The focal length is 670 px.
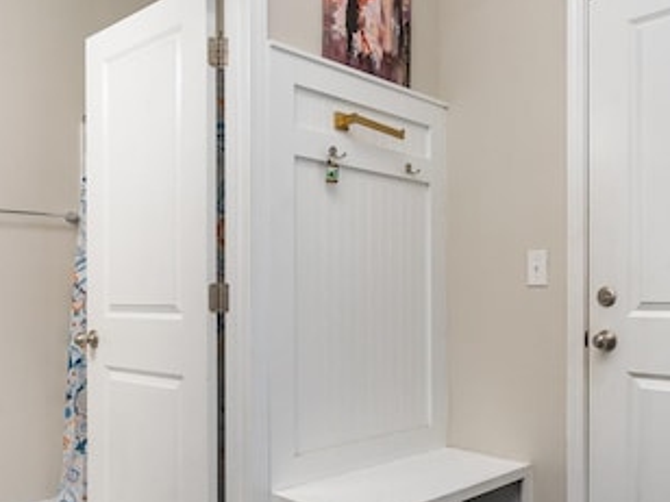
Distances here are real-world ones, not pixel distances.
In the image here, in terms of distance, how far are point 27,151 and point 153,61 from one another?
1.18 metres

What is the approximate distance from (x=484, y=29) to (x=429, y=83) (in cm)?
27

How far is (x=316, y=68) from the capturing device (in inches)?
83.4

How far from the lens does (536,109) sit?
2.20 meters

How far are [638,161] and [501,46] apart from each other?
2.23ft

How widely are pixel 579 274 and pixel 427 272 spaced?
0.58 meters

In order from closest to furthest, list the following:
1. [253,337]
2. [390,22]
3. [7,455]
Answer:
1. [253,337]
2. [390,22]
3. [7,455]

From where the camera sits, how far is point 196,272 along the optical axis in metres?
2.05

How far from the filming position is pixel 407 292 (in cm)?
236

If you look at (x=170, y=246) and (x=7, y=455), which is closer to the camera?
(x=170, y=246)

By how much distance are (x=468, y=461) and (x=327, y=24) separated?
1.52 meters

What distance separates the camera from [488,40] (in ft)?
7.82

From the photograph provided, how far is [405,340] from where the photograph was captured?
2.34 meters

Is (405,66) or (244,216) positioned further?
(405,66)

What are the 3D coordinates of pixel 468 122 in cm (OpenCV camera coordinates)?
(49, -46, 243)

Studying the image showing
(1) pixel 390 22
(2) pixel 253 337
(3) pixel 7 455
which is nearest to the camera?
(2) pixel 253 337

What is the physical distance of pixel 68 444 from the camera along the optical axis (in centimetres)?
305

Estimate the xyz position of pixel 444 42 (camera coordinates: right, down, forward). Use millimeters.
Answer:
(423, -781, 2543)

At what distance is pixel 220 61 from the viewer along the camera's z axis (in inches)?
80.5

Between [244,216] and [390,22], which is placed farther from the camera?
[390,22]

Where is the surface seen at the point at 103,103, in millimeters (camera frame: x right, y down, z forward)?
(-788, -507, 2477)

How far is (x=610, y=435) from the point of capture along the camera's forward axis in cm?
195

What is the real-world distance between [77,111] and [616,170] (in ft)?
8.04
